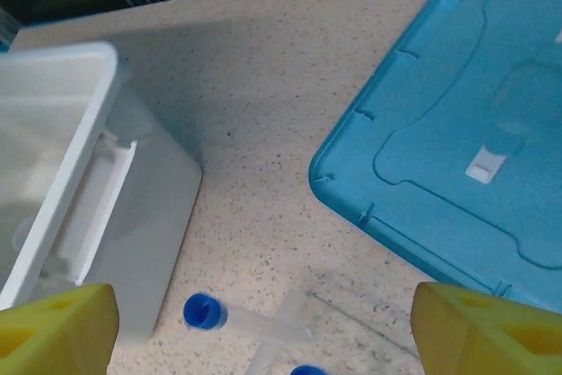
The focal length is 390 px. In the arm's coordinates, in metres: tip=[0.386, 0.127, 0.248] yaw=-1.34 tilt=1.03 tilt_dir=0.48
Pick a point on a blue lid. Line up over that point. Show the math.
Blue lid: pixel (497, 103)
Where the gripper would land: (388, 354)
Error right in the picture ≈ 0.119 m
Error up in the picture ≈ 0.182 m
Picture right, in the arm's axes = (cos(yaw), sin(yaw)) = (cos(-1.34), sin(-1.34)) = (0.229, -0.973)
Picture up, in the arm's axes = (-sin(yaw), cos(yaw)) = (0.973, 0.229)
Move = error right × picture right + error up × picture up = 0.119 × (0.229, -0.973) + 0.182 × (0.973, 0.229) = (0.204, -0.074) m
New position = tip + move = (0.386, 0.127) + (0.204, -0.074) = (0.590, 0.053) m
Length of the move = √(0.204² + (-0.074)²) = 0.217 m
Lined up already (within 0.02 m)? 0.217 ≥ 0.02, so no
